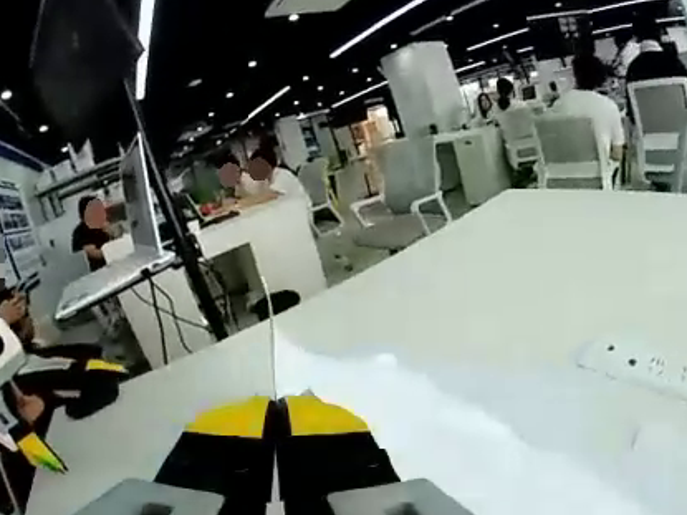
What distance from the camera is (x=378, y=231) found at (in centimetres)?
224.6

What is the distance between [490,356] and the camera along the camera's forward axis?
343 millimetres

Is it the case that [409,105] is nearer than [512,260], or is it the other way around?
[512,260]

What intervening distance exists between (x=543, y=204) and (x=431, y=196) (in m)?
1.31

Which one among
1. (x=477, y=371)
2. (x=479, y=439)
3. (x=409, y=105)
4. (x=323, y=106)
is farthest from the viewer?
(x=409, y=105)

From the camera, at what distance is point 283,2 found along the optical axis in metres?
2.62

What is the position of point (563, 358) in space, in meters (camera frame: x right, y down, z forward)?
(0.229, 0.102, 0.294)

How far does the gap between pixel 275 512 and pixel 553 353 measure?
29.8 cm

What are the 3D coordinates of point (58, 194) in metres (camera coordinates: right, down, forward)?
(-4.103, -0.907, 3.787)

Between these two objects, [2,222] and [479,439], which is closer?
[479,439]

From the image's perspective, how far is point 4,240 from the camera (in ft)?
7.01

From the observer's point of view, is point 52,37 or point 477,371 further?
point 52,37

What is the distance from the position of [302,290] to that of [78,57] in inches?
70.78

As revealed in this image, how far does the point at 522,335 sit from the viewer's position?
355 millimetres

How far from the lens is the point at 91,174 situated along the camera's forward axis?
381.0 centimetres

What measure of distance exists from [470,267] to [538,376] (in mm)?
288

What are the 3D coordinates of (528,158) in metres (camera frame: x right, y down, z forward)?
(1.798, -0.890, 2.886)

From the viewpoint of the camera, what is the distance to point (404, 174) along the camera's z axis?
7.621 feet

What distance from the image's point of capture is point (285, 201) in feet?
6.65

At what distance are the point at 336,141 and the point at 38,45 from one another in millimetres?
4870

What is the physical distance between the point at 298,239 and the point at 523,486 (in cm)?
195.9

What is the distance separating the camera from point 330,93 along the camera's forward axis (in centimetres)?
521.8

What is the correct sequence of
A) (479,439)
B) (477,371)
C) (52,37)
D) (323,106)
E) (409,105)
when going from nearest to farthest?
(479,439)
(477,371)
(52,37)
(323,106)
(409,105)
